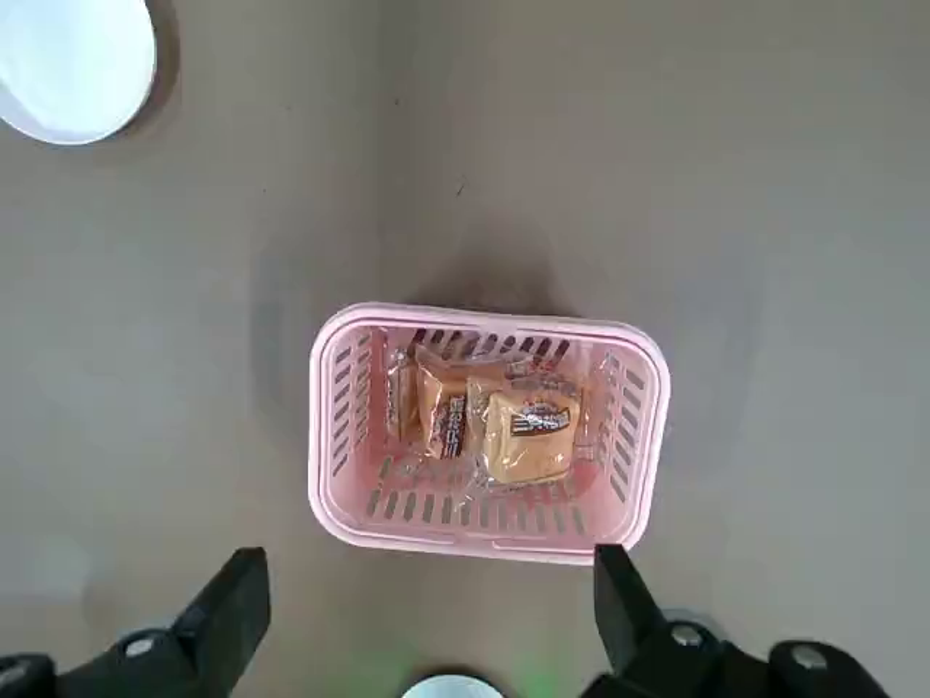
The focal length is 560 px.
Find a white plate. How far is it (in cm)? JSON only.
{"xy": [76, 57], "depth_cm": 52.2}
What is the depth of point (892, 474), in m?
0.589
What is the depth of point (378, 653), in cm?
66.2
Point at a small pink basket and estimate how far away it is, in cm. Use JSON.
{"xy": [369, 500], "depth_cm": 50.5}
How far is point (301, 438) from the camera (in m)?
0.606
